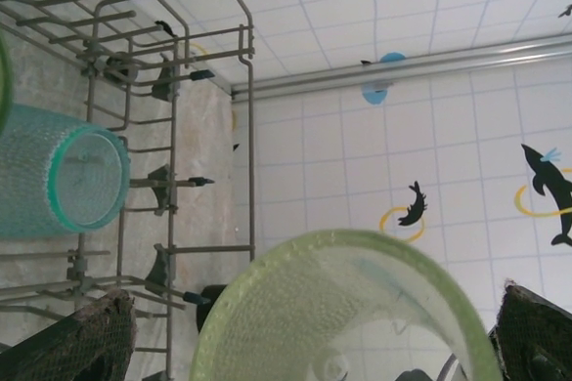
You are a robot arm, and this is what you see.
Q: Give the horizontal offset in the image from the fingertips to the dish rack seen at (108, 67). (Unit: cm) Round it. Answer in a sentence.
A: To be in line with the dish rack, the fingertips should slide 18 cm left.
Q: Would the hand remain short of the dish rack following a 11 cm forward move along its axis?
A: yes
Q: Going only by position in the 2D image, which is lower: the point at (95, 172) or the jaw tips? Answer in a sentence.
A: The jaw tips are lower in the 2D image.
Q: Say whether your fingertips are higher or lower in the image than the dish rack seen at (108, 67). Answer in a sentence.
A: The fingertips are lower in the image.
